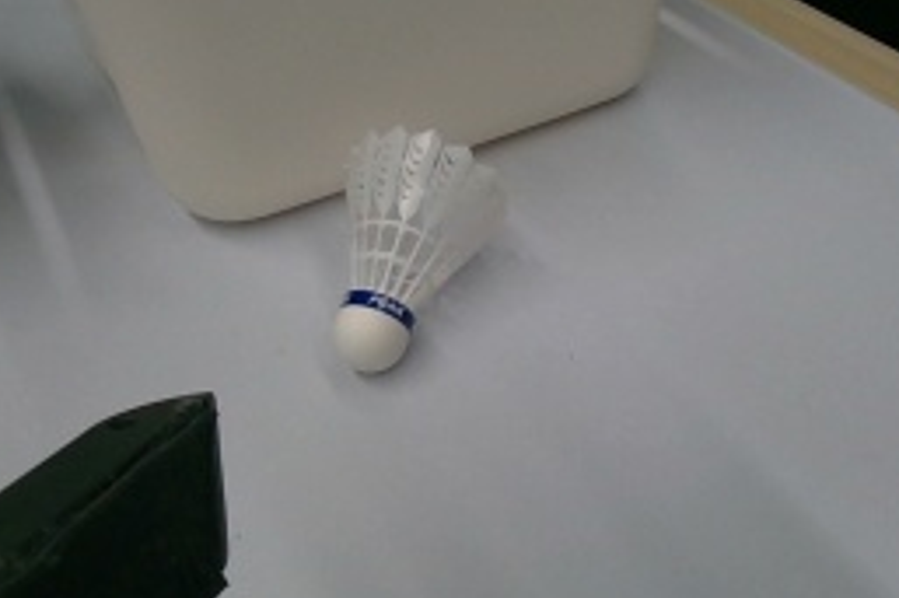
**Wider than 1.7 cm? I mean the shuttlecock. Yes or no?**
Yes.

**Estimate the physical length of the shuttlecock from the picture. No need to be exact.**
8 cm.

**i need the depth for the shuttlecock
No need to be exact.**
26 cm.

